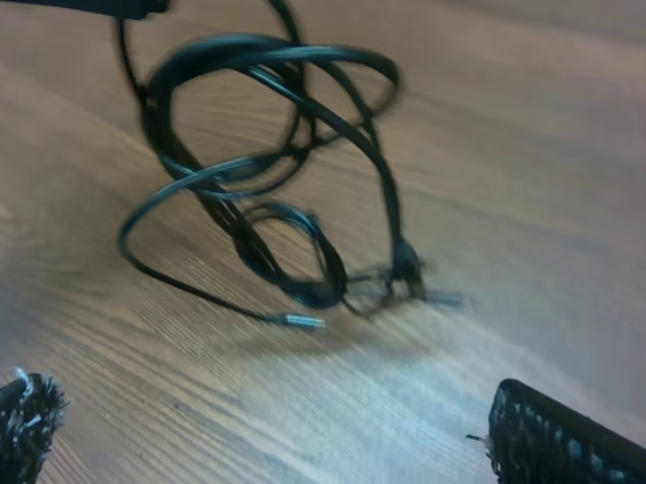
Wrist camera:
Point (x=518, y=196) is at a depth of 17 inches.
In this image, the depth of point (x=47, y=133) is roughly 22 inches.
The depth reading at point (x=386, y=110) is 19 inches.
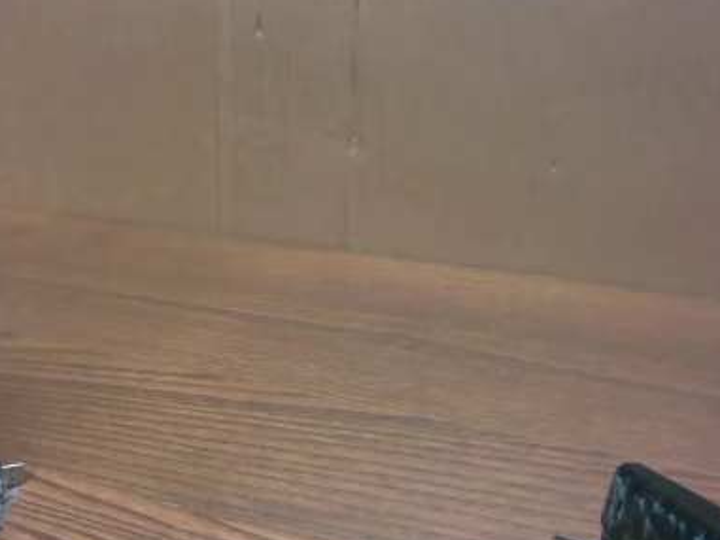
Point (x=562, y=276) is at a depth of 24 inches.
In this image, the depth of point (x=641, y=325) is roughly 21 inches.
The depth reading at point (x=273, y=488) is 14 inches.
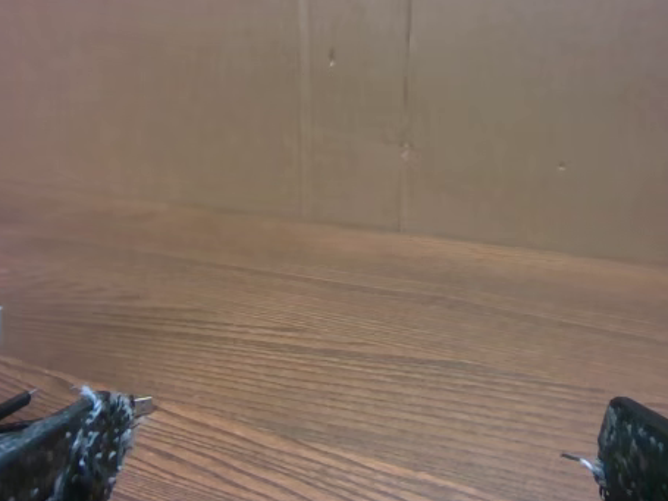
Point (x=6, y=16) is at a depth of 30 inches.
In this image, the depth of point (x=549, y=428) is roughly 13 inches.
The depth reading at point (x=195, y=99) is 28 inches.
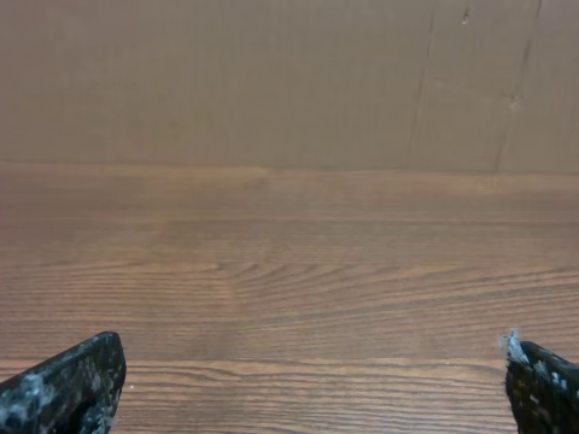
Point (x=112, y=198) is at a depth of 21 inches.
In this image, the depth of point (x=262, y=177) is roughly 23 inches.
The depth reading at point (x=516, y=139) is 23 inches.
